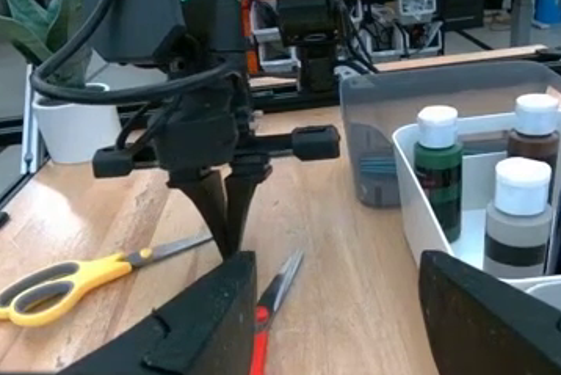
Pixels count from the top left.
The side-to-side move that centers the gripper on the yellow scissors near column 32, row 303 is 19.6cm to the left.
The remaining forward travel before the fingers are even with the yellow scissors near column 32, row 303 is 21.9cm.
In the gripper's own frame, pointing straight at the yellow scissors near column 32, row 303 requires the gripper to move down.
